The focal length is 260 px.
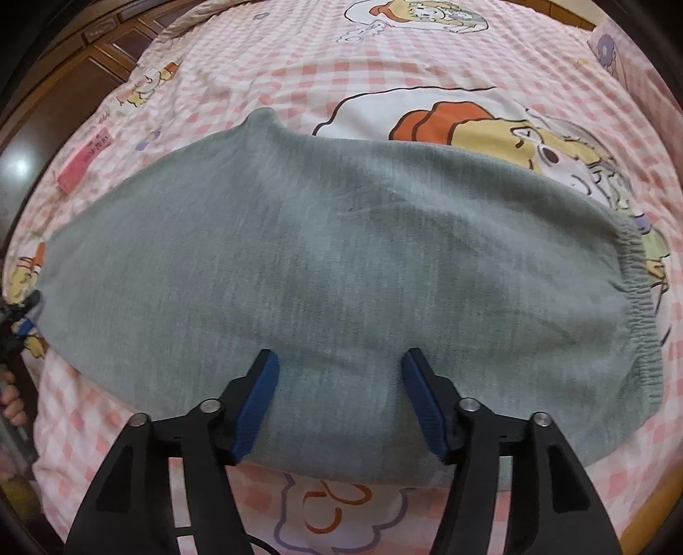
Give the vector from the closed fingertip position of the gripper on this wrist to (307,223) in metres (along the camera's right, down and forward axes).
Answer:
(-0.019, -0.069, 0.003)

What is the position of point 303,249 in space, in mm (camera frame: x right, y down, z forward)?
(-19, -19, 127)

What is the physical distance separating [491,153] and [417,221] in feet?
0.306

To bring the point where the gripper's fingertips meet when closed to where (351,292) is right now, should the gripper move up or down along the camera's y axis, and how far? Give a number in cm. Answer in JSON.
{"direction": "up", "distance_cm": 3.4}

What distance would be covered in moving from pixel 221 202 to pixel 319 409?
13.3 cm

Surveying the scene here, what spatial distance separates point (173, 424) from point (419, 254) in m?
0.120

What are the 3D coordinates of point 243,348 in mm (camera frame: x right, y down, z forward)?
(-47, 29, 117)

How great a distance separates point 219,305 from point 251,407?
64 mm

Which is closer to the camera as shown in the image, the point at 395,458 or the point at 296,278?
the point at 395,458

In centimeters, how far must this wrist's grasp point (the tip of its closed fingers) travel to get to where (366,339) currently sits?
2.5

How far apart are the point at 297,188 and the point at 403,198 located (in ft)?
0.193

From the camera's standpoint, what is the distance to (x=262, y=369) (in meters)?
0.094

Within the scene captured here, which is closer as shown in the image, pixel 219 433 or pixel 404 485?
pixel 219 433

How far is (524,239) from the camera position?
0.359 feet

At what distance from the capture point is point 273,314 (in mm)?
119

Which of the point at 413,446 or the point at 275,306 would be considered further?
the point at 275,306

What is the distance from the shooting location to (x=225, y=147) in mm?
166

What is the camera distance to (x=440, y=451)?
0.207 ft

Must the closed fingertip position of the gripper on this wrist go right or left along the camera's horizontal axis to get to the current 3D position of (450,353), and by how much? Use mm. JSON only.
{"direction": "right", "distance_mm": 45}

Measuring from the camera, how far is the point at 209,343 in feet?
0.391

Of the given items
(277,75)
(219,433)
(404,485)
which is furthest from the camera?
(277,75)

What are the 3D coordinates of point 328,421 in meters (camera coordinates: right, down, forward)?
(-0.006, 0.058, 0.103)

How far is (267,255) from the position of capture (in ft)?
0.424

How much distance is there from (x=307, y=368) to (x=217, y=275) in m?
0.069

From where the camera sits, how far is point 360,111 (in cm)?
17.6

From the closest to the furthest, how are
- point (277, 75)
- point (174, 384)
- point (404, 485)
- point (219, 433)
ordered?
point (219, 433), point (404, 485), point (174, 384), point (277, 75)

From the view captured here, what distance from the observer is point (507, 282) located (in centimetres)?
10.4
